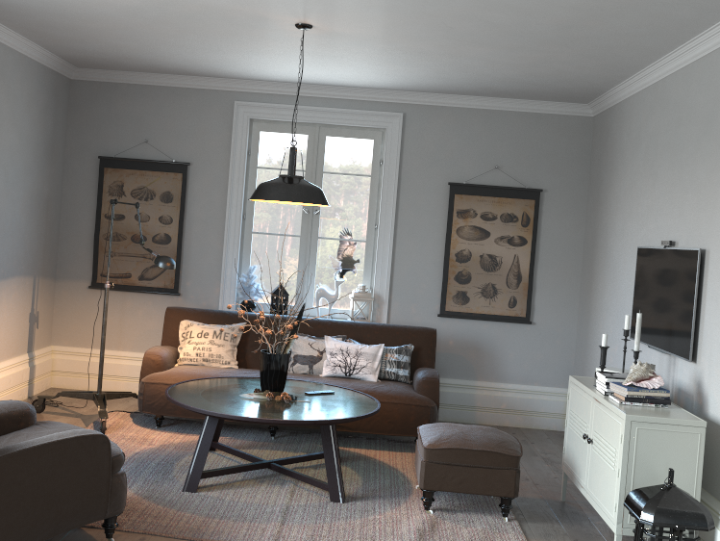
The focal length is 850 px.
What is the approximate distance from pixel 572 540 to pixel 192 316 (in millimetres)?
3413

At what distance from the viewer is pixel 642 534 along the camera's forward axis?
3748 millimetres

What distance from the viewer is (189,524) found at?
424cm

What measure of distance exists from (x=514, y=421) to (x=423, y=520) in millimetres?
2877

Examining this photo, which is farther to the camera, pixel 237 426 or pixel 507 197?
pixel 507 197

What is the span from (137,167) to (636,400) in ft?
15.1

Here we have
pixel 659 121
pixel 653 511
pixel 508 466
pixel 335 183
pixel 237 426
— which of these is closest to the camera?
pixel 653 511

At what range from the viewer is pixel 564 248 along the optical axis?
722 cm

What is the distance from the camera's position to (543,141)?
7190 mm

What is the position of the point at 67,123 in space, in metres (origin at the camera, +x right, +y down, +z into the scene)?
(-2.51, -1.26, 7.24)

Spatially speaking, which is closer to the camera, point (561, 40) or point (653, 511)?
point (653, 511)

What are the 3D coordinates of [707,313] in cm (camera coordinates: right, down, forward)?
(181, 22, 451)

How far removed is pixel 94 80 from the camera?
721 cm

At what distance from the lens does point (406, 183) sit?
722 centimetres

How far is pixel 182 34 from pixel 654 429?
3.76 m

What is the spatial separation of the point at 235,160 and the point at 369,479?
10.3 ft

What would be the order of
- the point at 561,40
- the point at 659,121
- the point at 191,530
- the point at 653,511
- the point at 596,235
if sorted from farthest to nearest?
the point at 596,235 → the point at 659,121 → the point at 561,40 → the point at 191,530 → the point at 653,511

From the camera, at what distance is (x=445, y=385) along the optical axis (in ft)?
23.8

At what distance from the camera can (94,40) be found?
5991mm

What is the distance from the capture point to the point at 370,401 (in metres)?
5.28

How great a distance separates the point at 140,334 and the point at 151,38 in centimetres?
266

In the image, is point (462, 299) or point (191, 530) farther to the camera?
point (462, 299)

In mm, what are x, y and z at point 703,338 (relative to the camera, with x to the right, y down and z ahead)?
(1804, 355, 4540)
